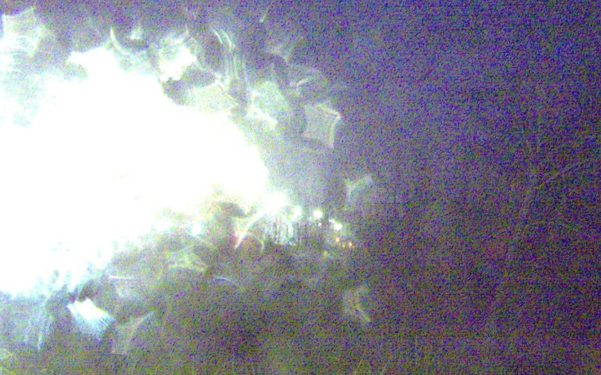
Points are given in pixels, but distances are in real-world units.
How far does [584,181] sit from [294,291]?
14.3 meters

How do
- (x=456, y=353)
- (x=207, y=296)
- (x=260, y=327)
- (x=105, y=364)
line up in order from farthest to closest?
(x=260, y=327) → (x=207, y=296) → (x=456, y=353) → (x=105, y=364)

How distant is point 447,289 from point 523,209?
13.3ft

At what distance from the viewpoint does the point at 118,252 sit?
3323 centimetres

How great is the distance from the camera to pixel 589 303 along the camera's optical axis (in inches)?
1099

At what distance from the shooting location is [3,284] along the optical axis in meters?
20.5

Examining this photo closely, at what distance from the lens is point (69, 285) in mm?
23531

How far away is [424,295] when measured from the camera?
24.9 m

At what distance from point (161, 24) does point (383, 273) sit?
77.3 ft

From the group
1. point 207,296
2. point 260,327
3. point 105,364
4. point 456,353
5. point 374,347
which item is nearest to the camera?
point 105,364

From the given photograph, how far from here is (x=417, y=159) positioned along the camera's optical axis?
253ft

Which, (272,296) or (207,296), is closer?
(207,296)

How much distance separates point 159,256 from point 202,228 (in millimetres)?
2439

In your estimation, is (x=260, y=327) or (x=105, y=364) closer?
(x=105, y=364)

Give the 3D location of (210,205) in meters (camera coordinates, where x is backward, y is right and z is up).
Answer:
(-35.14, -4.55, -0.92)

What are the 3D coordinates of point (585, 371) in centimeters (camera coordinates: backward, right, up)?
(-2473, 1063, -658)

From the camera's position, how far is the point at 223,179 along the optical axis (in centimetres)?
4186

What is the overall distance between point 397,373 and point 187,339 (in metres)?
8.28

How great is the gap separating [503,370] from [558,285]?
8.13 meters

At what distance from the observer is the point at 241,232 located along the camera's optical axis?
32.2 metres

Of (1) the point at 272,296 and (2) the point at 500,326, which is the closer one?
(2) the point at 500,326

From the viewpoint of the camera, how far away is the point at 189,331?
2924 cm

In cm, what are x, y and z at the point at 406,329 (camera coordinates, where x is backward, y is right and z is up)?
(-2385, 376, -484)
